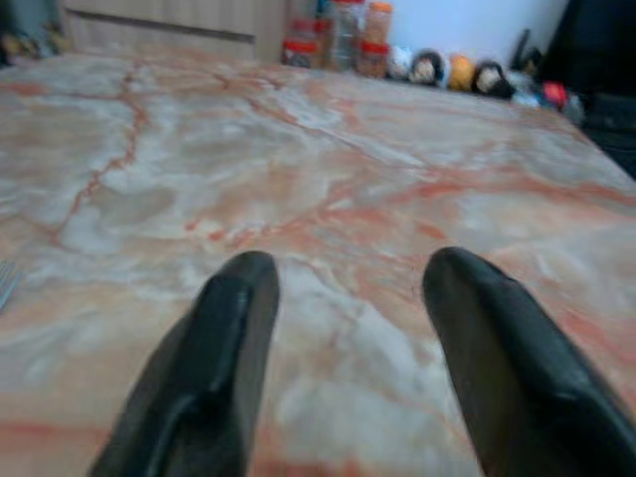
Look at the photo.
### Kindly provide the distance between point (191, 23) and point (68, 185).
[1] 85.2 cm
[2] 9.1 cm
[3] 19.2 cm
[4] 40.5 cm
1

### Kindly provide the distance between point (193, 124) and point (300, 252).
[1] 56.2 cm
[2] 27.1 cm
2

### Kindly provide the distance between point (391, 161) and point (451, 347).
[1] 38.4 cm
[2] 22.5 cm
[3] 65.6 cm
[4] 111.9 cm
1

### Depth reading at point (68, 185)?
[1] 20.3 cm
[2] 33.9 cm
2

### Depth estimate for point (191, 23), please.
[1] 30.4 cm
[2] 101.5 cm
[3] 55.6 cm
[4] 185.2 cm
2

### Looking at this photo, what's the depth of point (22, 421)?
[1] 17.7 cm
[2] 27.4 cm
1

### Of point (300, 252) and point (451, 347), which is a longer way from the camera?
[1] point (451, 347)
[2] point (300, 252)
2

